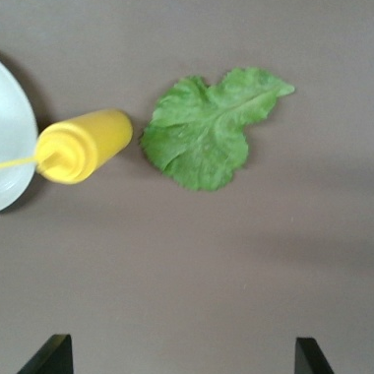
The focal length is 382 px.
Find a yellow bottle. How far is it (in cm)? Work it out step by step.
Position in the image: (81, 145)
Opposite edges: (42, 132), (71, 184)
Apparent span = sqrt((71 - 42)^2 + (184 - 132)^2) = 60 px
Actual span: about 4.5 cm
Depth = focal length * actual span / apparent span = 382 * 4.5 / 60 = 28.6 cm
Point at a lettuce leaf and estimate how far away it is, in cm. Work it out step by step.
Position in the image: (208, 127)
Opposite edges: (170, 177), (244, 68)
Apparent span = sqrt((244 - 170)^2 + (177 - 68)^2) = 132 px
Actual span: about 14.2 cm
Depth = focal length * actual span / apparent span = 382 * 14.2 / 132 = 41.1 cm
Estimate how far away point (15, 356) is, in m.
0.538
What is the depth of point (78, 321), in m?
0.514
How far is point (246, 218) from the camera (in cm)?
45.5
